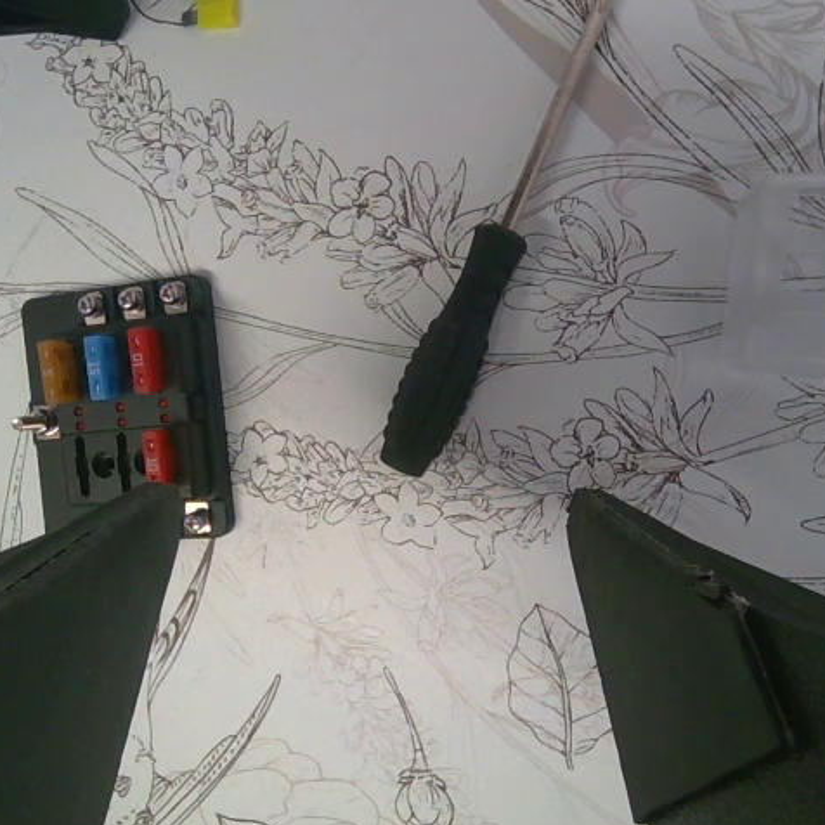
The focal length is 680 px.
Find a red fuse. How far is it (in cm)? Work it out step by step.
Pixel: (144, 342)
Edges: (143, 326), (150, 391)
Apparent span = sqrt((150 - 143)^2 + (391 - 326)^2) = 65 px
Real span: about 1.9 cm
Depth = focal length * real span / apparent span = 680 * 1.9 / 65 = 19.9 cm
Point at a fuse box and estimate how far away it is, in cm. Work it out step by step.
Pixel: (125, 411)
Edges: (14, 425), (223, 404)
Apparent span = sqrt((223 - 14)^2 + (425 - 404)^2) = 210 px
Real span: about 6.9 cm
Depth = focal length * real span / apparent span = 680 * 6.9 / 210 = 22.3 cm
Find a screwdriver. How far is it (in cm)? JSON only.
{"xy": [441, 373], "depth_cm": 18.9}
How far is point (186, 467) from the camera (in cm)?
20.6
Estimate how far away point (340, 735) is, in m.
0.221
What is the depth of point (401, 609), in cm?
21.4
